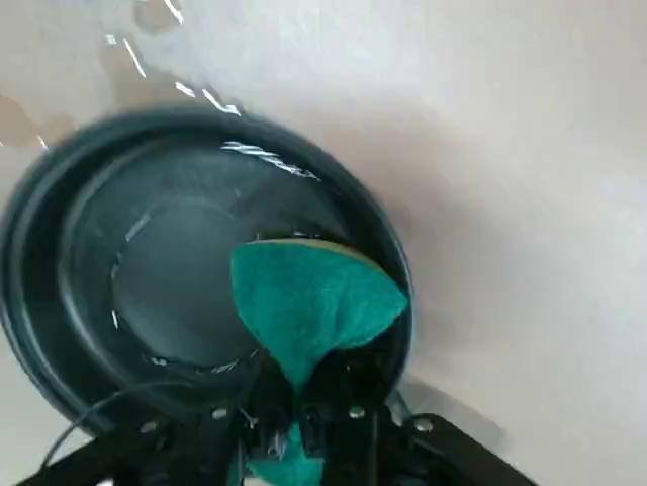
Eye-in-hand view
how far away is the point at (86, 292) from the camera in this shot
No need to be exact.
around 177mm

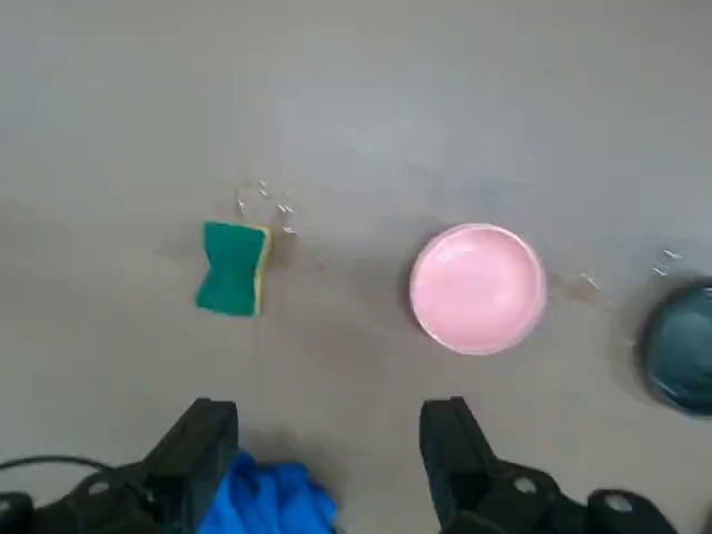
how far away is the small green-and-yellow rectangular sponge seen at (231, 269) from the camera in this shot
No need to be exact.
around 473mm

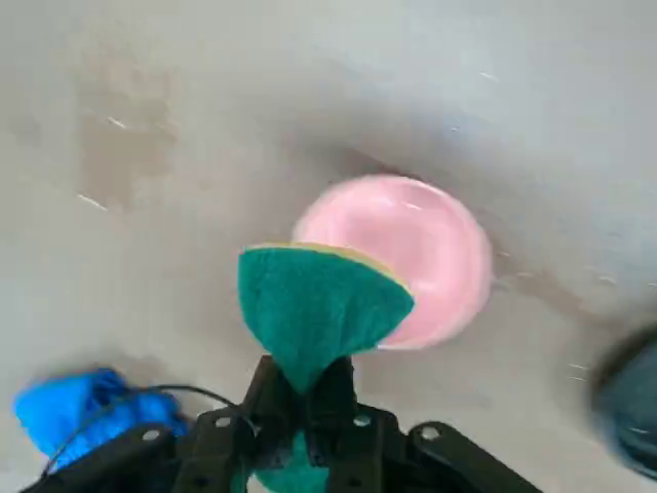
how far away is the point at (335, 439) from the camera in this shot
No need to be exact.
around 108mm

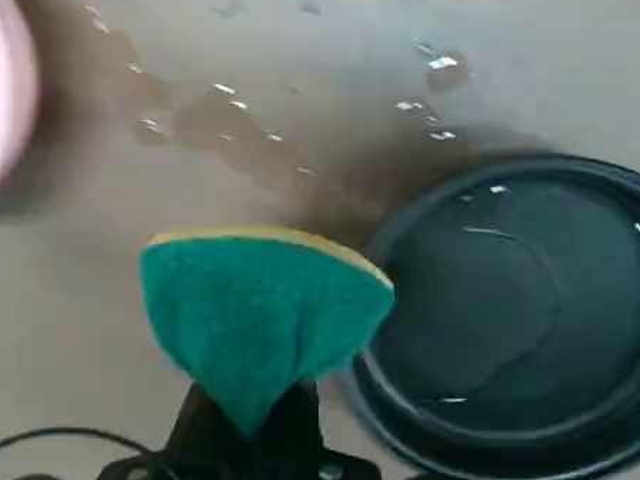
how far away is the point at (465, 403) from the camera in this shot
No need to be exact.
around 280mm

